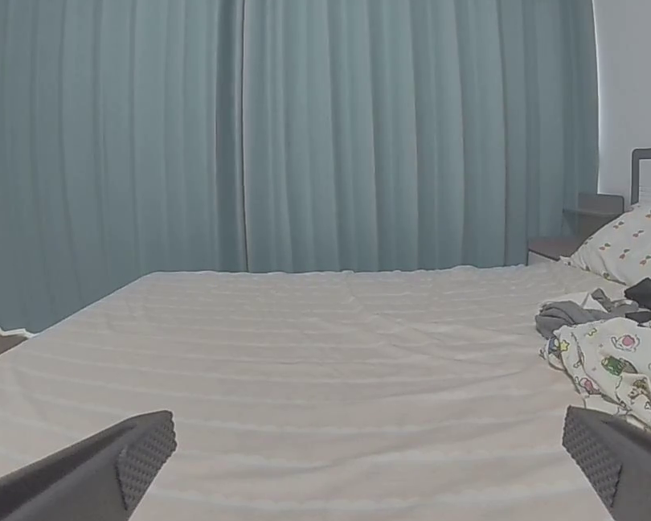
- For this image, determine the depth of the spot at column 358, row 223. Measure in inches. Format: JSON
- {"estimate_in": 70.4}
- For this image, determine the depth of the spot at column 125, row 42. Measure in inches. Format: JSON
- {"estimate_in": 65.4}
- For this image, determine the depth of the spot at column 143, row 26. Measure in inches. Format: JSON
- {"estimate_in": 64.7}
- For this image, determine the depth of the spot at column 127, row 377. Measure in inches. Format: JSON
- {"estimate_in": 29.7}
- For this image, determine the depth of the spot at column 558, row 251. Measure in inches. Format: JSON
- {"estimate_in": 65.1}
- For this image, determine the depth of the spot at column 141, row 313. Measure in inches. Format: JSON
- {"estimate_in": 44.0}
